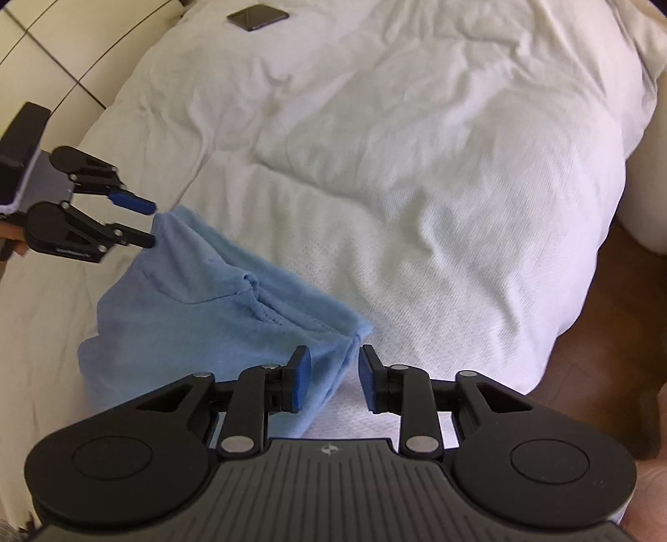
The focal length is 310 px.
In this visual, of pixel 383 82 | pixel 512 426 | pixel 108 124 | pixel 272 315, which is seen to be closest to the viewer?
pixel 512 426

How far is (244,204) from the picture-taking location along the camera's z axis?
0.280m

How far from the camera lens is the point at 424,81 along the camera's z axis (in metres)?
0.252

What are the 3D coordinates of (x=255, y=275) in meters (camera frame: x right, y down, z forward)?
(-0.056, -0.006, 0.227)

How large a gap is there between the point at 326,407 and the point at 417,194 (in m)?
0.150

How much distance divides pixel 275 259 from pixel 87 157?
0.823ft

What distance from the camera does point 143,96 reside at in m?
0.556

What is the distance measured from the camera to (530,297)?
16.1 cm

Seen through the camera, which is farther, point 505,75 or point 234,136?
point 234,136

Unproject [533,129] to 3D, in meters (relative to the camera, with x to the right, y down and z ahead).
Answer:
(0.159, -0.121, 0.185)

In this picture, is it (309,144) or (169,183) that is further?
(169,183)

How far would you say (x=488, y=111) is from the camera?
0.211 metres

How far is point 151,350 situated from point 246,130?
0.905 ft

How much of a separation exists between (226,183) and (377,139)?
16.7cm

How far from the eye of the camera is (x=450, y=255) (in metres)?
0.177

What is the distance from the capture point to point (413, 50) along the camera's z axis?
0.284 meters

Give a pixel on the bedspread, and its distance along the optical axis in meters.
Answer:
(417, 166), 0.210 meters

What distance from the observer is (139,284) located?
27.7 centimetres
